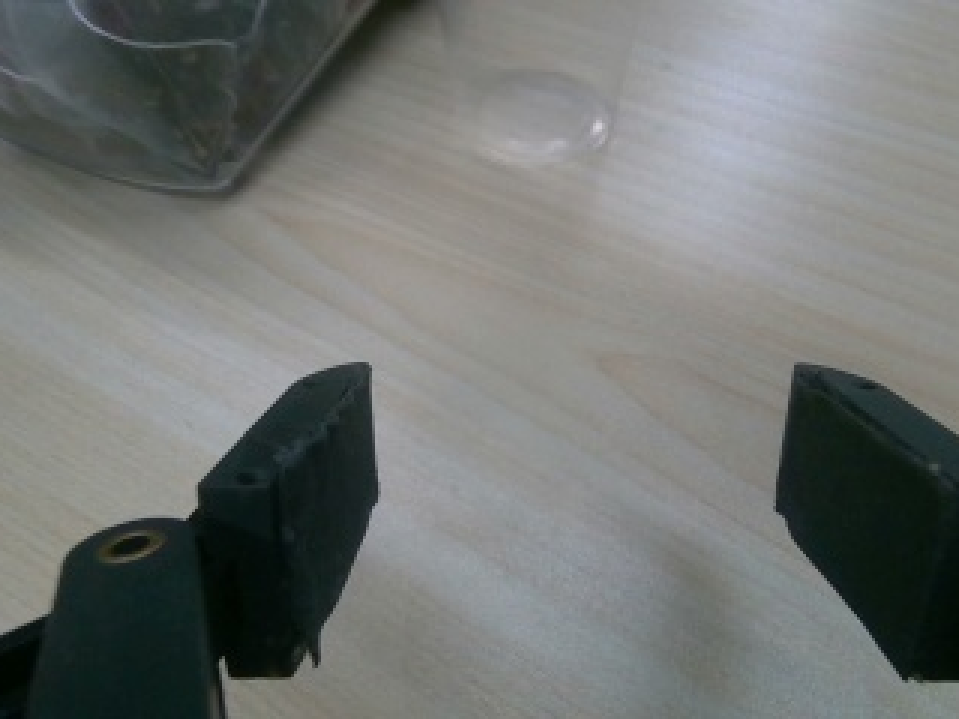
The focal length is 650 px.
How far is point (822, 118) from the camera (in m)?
0.20
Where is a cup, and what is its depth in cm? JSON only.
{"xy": [537, 52], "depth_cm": 15.8}
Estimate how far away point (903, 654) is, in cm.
7.0
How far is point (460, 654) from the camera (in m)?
0.12
